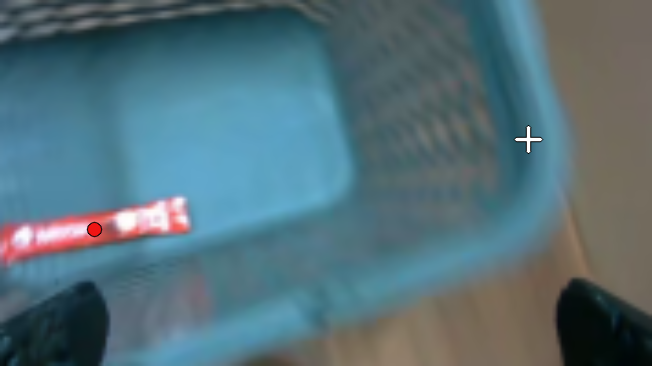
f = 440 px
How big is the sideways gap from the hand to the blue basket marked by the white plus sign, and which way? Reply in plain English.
Probably 12.1 cm to the right.
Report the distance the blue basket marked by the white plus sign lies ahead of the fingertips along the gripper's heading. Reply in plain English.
17.5 cm more.
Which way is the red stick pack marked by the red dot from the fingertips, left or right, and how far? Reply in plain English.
From here, 21.7 cm to the left.
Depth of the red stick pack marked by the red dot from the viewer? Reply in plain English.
39.4 cm from the camera.
